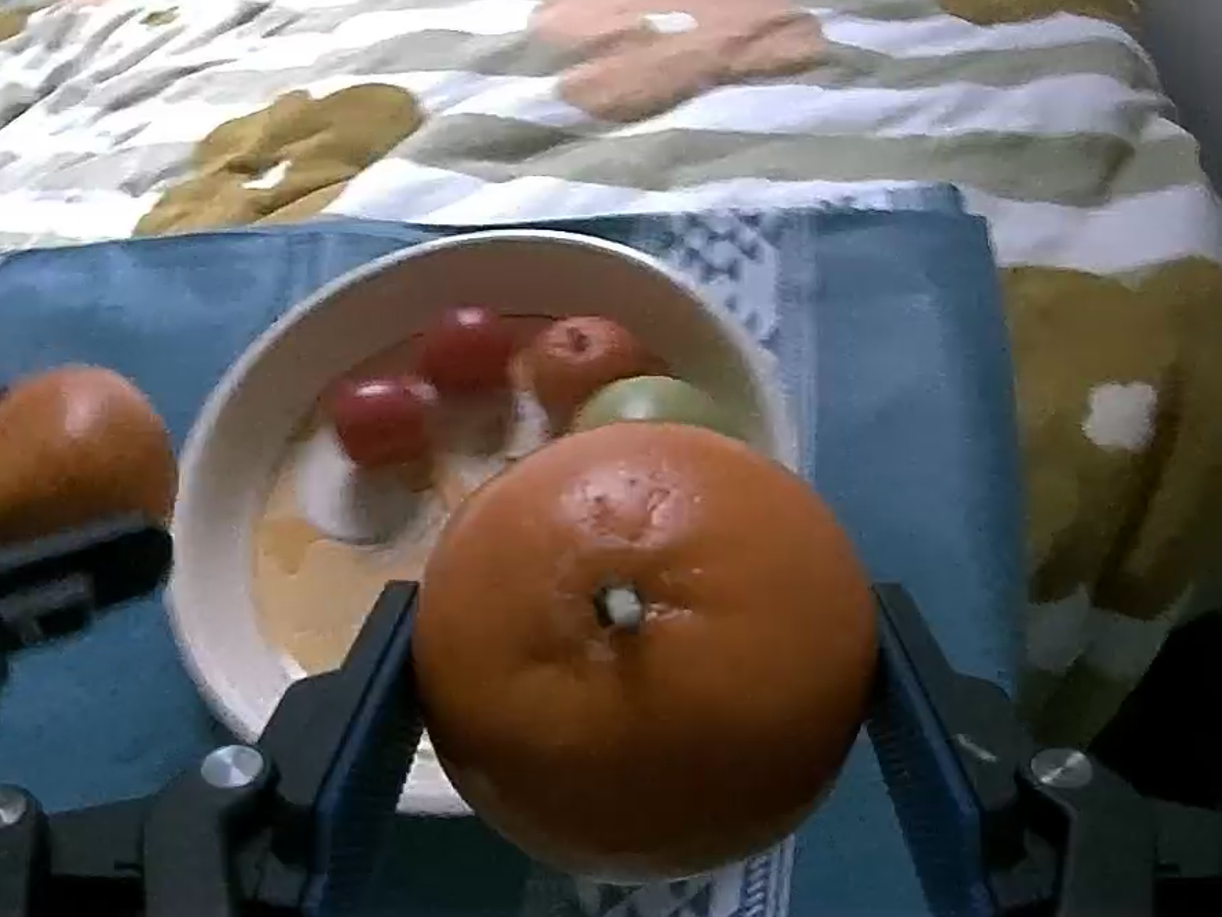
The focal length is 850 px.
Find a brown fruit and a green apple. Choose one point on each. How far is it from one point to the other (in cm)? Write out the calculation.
Brown fruit: pixel (640, 616), depth ≈ 8.5 cm
Green apple: pixel (633, 398), depth ≈ 23.4 cm
Offset across the image ≈ 2.0 cm
Depth offset = 23.4 - 8.5 = 14.9 cm
Distance = √(offset across the image² + depth offset²) = √(2.0² + 14.9²) = 15.0 cm
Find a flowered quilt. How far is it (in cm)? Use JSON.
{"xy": [687, 26], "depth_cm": 76.4}
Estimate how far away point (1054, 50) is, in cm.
66.4
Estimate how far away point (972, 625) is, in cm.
22.7
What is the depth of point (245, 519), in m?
0.268
